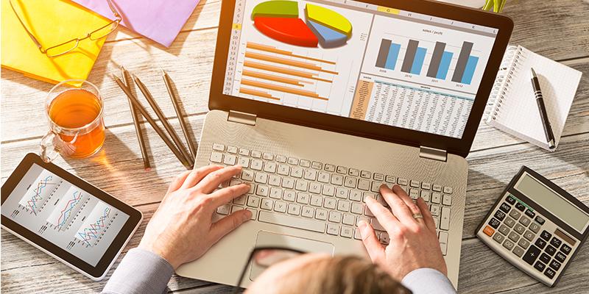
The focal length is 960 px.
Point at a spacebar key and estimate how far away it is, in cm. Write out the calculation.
Position in the image: (291, 221)
Edge pixels: (259, 216), (325, 228)
Size in the image = √((325 − 259)² + (228 − 216)²) = 67 px
Physical size ≈ 9.3 cm
Depth = focal length × physical size / size in the image = 960 × 9.3 / 67 = 133.3 cm
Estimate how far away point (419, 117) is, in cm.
137.3
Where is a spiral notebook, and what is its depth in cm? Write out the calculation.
Position in the image: (523, 98)
Edge pixels: (521, 138), (540, 55)
Size in the image = √((540 − 521)² + (138 − 55)²) = 85 px
Physical size ≈ 13.1 cm
Depth = focal length × physical size / size in the image = 960 × 13.1 / 85 = 148.0 cm
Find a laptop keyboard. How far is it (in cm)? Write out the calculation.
Position in the image: (319, 194)
Edge pixels: (211, 163), (448, 214)
Size in the image = √((448 − 211)² + (214 − 163)²) = 242 px
Physical size ≈ 34.4 cm
Depth = focal length × physical size / size in the image = 960 × 34.4 / 242 = 136.5 cm
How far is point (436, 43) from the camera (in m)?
1.312
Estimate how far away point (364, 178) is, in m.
1.382
